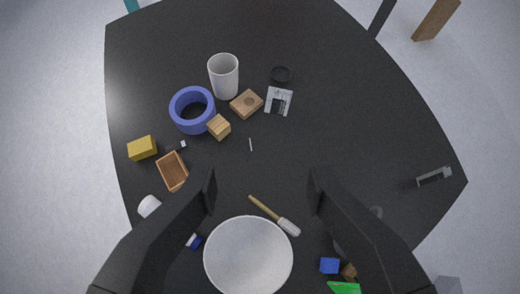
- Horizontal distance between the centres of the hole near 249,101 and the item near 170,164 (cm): 23
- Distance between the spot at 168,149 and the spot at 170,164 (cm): 3
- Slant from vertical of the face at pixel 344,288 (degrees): 14
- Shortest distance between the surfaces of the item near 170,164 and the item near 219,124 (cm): 9
